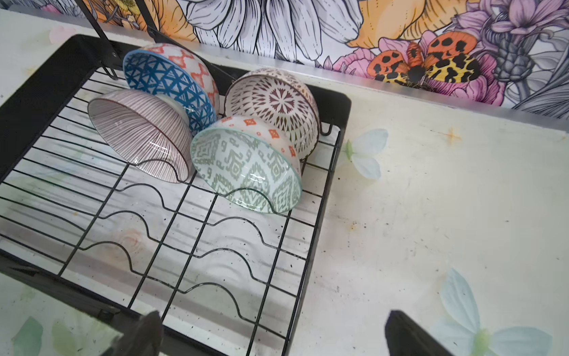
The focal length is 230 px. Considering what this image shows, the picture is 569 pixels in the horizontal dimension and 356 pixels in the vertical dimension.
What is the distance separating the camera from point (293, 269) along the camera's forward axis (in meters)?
0.25

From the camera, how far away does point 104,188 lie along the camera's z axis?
292 millimetres

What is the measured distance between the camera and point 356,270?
0.26m

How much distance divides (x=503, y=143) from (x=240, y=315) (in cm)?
40.4

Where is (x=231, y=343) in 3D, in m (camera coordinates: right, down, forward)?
(-0.054, 0.159, 0.222)

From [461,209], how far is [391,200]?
0.275 feet

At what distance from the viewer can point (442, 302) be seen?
0.24 metres

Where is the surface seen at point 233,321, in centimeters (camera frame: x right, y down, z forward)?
(-5.4, 14.2, 23.0)

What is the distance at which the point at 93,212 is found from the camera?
277mm

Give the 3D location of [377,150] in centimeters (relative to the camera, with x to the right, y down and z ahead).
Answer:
(12.8, -3.3, 32.5)

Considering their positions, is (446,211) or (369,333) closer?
(369,333)

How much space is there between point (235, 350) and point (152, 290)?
4.34 inches

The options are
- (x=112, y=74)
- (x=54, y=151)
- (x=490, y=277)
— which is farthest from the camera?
(x=112, y=74)

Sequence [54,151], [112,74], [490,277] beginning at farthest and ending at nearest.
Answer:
1. [112,74]
2. [54,151]
3. [490,277]

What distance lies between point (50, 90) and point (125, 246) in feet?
0.80

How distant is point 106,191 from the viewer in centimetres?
29.0

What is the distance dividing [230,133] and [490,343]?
13.12 inches

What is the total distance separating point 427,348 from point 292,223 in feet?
0.66

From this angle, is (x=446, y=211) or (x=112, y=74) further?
(x=112, y=74)

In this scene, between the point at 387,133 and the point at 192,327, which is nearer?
the point at 192,327

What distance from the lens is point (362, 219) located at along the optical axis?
0.28 meters

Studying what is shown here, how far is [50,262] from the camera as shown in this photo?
255 mm

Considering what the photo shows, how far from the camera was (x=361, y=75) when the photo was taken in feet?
1.36
